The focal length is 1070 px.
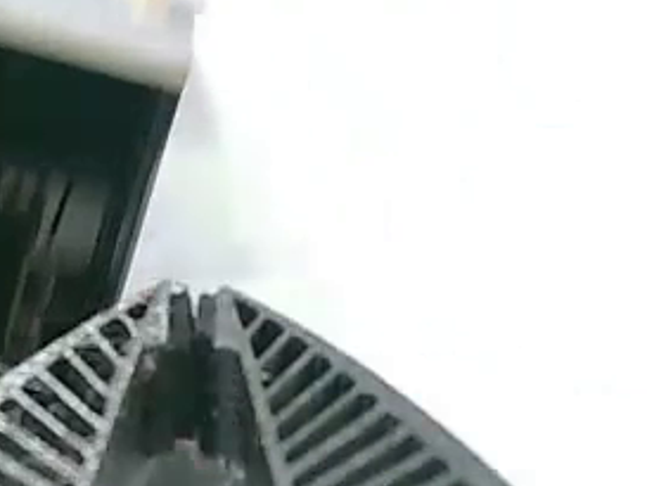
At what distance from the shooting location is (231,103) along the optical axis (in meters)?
1.613

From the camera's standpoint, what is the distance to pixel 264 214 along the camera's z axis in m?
1.497

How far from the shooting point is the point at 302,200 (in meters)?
1.406

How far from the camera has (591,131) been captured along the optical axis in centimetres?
98.8

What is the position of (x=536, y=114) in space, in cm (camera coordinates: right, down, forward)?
(20.6, -12.4, 104.6)

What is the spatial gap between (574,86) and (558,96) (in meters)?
0.022

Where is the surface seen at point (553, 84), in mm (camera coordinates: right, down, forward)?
(219, -151, 1030)

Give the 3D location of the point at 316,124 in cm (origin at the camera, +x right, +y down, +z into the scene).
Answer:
(-0.9, -15.4, 140.1)

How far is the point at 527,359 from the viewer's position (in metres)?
1.033

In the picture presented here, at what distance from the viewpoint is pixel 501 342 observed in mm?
1066

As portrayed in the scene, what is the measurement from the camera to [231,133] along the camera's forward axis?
160.7 centimetres

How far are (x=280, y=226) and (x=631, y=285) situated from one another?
1.992ft

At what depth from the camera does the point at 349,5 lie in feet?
4.440

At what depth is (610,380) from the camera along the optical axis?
0.947 meters
